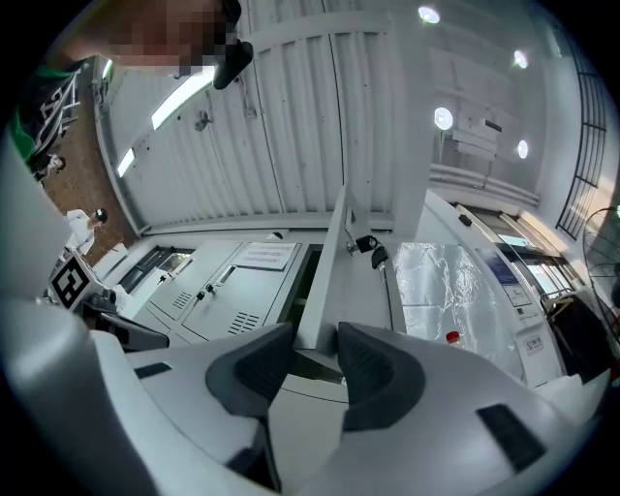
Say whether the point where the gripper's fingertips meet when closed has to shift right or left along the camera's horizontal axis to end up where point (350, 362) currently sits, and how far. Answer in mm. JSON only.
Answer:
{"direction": "right", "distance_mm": 34}

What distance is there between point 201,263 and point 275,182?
51.02 inches

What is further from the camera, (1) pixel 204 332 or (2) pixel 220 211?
(2) pixel 220 211

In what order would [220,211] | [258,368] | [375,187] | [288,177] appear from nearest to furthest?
[258,368] < [375,187] < [288,177] < [220,211]

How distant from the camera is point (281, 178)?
1.508 metres

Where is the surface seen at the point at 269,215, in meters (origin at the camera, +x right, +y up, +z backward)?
(-0.548, 0.449, -1.766)

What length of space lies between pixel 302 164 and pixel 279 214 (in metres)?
0.658

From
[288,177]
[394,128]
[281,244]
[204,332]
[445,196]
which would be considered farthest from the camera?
[445,196]

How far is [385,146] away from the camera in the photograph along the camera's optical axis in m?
1.094

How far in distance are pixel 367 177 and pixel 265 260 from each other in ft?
4.298

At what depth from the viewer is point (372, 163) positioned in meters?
1.215

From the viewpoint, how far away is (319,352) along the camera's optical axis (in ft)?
0.328

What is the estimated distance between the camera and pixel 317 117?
1064 mm

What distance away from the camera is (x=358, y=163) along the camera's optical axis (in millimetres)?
1248

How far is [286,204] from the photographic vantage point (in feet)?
5.568

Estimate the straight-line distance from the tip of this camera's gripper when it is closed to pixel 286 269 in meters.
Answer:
0.369

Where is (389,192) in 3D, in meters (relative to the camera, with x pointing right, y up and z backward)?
(0.781, 0.605, -1.340)

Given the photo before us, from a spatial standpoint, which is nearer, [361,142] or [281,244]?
[281,244]

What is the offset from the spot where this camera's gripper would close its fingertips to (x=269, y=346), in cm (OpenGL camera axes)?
(-2.0, -0.5, 2.8)

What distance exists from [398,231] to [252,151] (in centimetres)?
175.1

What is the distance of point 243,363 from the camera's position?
56 millimetres

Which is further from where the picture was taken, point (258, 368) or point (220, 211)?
point (220, 211)

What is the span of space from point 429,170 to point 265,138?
61.07 inches

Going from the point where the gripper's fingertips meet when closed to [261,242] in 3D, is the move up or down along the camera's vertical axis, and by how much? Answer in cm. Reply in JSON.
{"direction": "up", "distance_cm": 9.1}

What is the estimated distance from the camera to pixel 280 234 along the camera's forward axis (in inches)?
29.04

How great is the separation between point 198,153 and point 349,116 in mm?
1910

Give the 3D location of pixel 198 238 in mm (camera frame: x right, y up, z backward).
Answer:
(-1893, 207, -2036)
